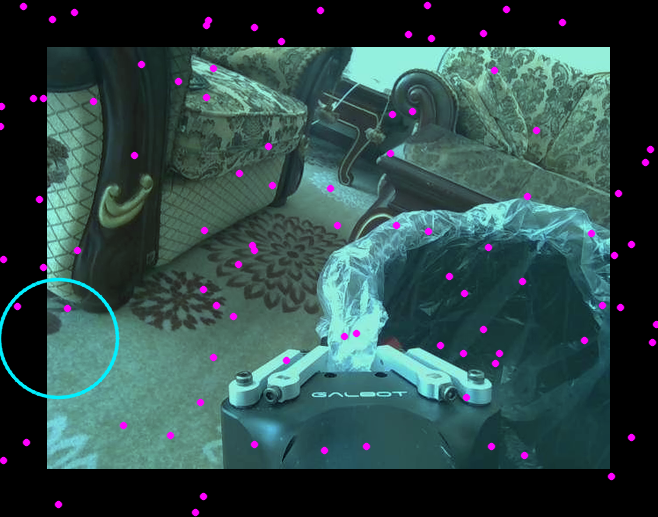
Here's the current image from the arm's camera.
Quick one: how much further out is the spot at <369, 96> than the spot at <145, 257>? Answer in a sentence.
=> Subtracting the depth of the spot at <145, 257> from that of the spot at <369, 96> gives 34.9 inches.
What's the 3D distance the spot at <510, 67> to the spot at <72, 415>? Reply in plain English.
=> Straight-line distance, the spot at <510, 67> to the spot at <72, 415>: 90.4 inches.
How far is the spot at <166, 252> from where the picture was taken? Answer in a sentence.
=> The spot at <166, 252> appears at a camera distance of 32.7 inches.
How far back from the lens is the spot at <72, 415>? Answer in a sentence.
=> The camera is separated from the spot at <72, 415> by 21.9 inches.
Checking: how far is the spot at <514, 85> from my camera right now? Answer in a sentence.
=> From the lens, the spot at <514, 85> is about 72.7 inches away.
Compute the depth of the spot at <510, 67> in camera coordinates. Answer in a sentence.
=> The distance between the lens and the spot at <510, 67> is 72.6 inches.
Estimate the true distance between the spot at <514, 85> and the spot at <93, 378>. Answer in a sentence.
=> The spot at <514, 85> and the spot at <93, 378> are 87.0 inches apart.
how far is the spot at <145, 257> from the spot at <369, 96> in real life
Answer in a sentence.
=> The distance from the spot at <369, 96> to the spot at <145, 257> is 52.0 inches.
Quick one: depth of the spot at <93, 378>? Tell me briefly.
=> The depth at the spot at <93, 378> is 24.3 inches.
